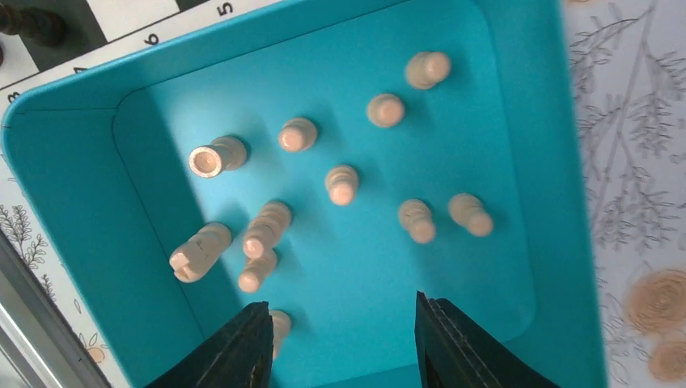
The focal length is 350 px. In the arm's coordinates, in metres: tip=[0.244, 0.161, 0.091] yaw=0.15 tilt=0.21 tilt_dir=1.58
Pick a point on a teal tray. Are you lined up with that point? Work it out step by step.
Teal tray: at (74, 186)
Where the gripper would land: (348, 225)
Offset right in the picture ~ -0.109 m
Offset up in the picture ~ 0.031 m
Picture right, in the arm's axes = (cos(yaw), sin(yaw)) = (cos(0.15), sin(0.15)) = (0.989, 0.149)
Picture up, in the arm's axes = (-sin(yaw), cos(yaw)) = (-0.149, 0.989)
Move = offset right * picture right + offset up * picture up = -0.109 * (0.989, 0.149) + 0.031 * (-0.149, 0.989) = (-0.112, 0.014) m
Target = tip + move = (0.244, 0.161) + (-0.112, 0.014) = (0.132, 0.175) m
Length of the move = sqrt((-0.112)**2 + 0.014**2) = 0.113 m
Lined up (within 0.02 m)? 0.113 >= 0.02, so no
